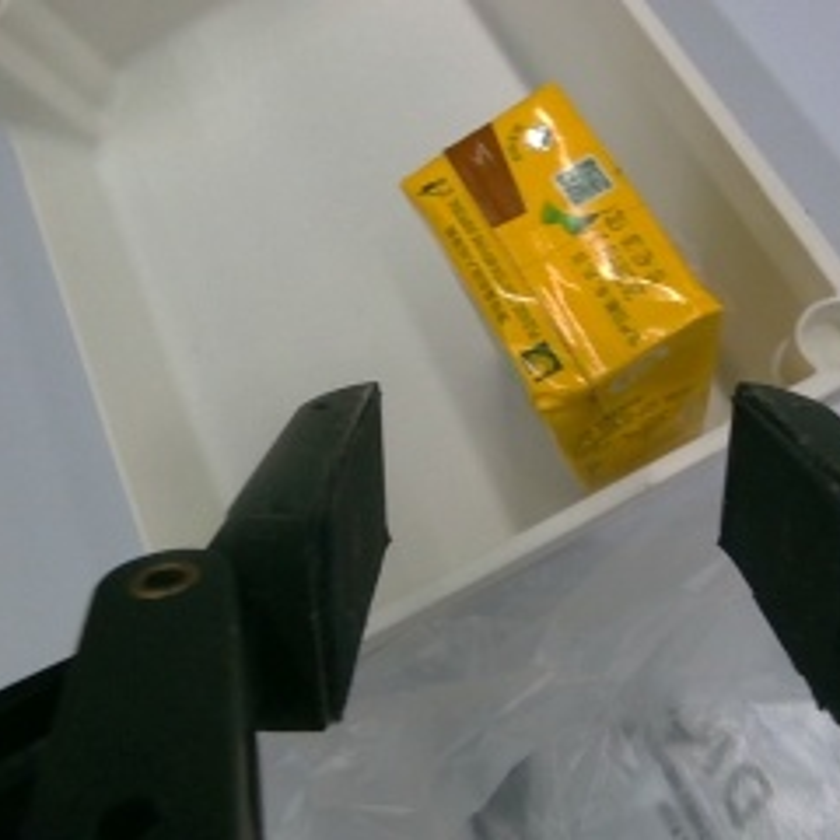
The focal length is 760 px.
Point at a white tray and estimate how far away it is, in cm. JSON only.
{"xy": [222, 124], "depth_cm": 31.4}
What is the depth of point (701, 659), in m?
0.22
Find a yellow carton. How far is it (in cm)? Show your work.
Pixel: (600, 309)
Endpoints: (496, 338), (662, 234)
Size in pixels = √((662 − 496)² + (338 − 234)²) = 196 px
Actual size ≈ 3.7 cm
Distance = focal length × actual size / size in pixels = 760 × 3.7 / 196 = 14.3 cm
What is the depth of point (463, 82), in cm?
29.3
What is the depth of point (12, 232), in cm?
32.8
